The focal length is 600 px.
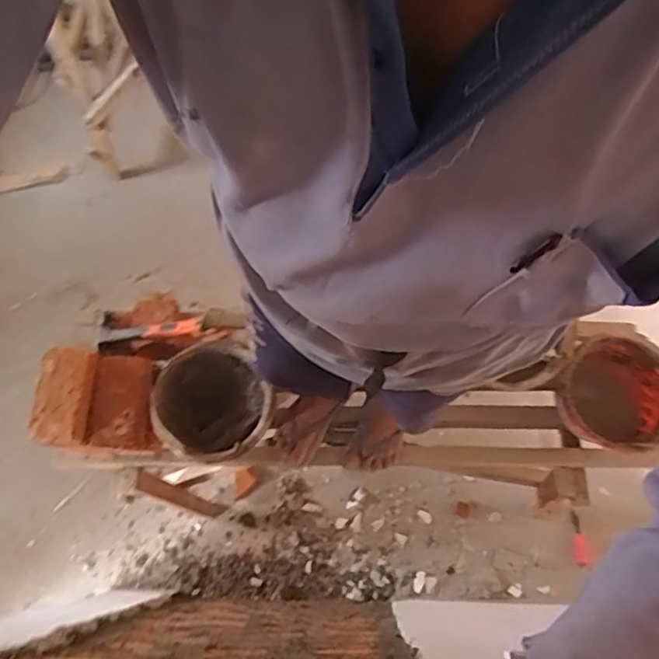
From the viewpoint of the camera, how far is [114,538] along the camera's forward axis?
2.042m

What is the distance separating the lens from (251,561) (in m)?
2.017

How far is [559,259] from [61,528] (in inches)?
86.21

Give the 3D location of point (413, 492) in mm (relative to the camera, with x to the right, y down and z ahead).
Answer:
(292, 564, 2062)

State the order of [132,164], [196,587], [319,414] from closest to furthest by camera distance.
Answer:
[319,414] < [196,587] < [132,164]

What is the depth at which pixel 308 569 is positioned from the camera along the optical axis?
200.6cm

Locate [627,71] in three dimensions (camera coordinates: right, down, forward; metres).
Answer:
(0.094, -0.081, 0.188)

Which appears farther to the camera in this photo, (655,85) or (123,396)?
(123,396)

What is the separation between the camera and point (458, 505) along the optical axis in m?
2.029

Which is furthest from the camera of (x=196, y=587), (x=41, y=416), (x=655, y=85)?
(x=196, y=587)

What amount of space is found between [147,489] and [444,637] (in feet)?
3.656

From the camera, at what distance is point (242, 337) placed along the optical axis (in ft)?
4.251

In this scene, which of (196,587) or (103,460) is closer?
(103,460)

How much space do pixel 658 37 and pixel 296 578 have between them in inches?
80.57

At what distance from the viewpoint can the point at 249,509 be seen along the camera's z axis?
2.066m

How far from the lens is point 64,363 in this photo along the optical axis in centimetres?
120.8

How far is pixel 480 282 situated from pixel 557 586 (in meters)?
1.953

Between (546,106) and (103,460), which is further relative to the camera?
(103,460)

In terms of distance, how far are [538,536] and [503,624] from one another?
297 mm

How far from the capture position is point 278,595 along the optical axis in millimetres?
2004

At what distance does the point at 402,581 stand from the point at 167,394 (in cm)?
117.2

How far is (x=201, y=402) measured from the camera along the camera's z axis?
128.1 cm

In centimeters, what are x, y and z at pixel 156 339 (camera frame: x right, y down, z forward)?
(-37.9, 2.1, 130.3)
